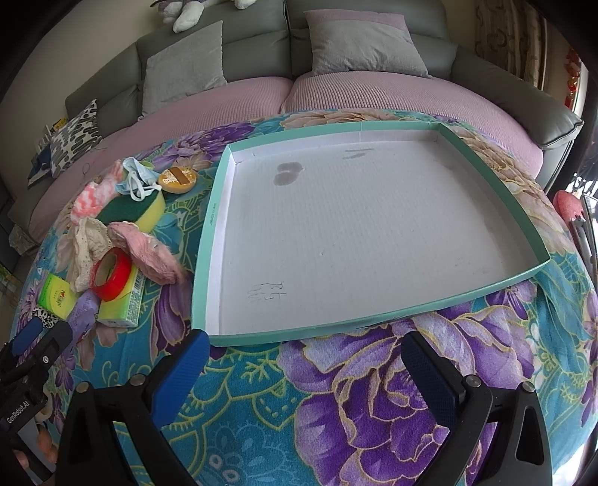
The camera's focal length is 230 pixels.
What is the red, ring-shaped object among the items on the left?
A roll of tape
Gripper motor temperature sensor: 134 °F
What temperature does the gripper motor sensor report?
134 °F
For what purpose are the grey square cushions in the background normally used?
Supporting the back when seated
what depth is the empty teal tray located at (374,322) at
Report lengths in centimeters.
Approx. 12.3 cm
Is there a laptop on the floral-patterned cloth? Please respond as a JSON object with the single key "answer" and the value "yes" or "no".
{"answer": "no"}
